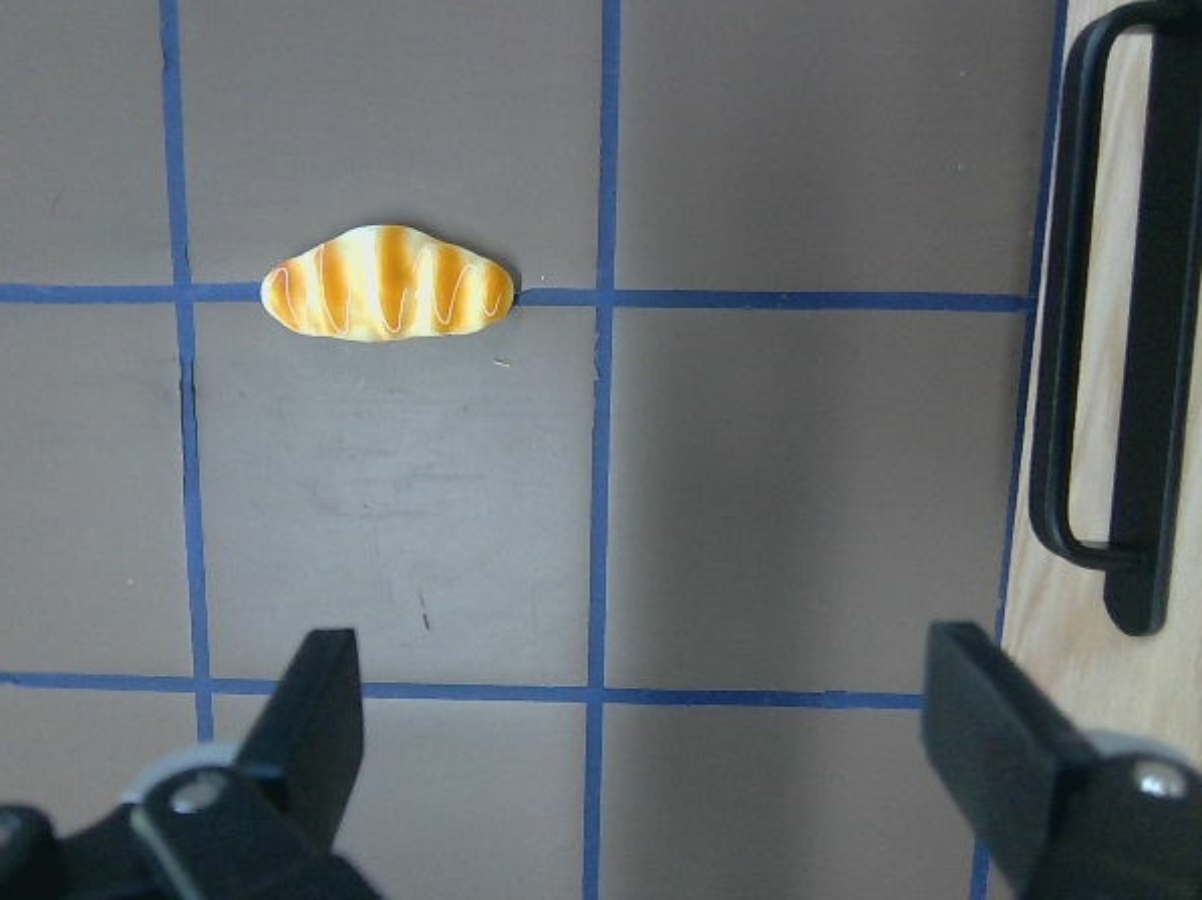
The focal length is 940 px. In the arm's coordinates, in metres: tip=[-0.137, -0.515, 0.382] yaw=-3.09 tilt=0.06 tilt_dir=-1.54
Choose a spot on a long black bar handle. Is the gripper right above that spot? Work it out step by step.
Long black bar handle: at (1088, 59)
Where the gripper would land: (609, 384)
Offset right in the image: about 0.173 m
Offset up in the image: about 0.136 m
Image right, in the arm's axes = (cos(yaw), sin(yaw)) = (cos(-3.09), sin(-3.09)) = (-0.999, -0.052)
Image up, in the arm's axes = (-sin(yaw), cos(yaw)) = (0.052, -0.999)
Move = offset right * image right + offset up * image up = 0.173 * (-0.999, -0.052) + 0.136 * (0.052, -0.999) = (-0.166, -0.145) m
New position = tip + move = (-0.137, -0.515) + (-0.166, -0.145) = (-0.303, -0.660) m
Length of the move = sqrt((-0.166)^2 + (-0.145)^2) = 0.220 m
Lined up (within 0.02 m)? 0.220 >= 0.02, so no
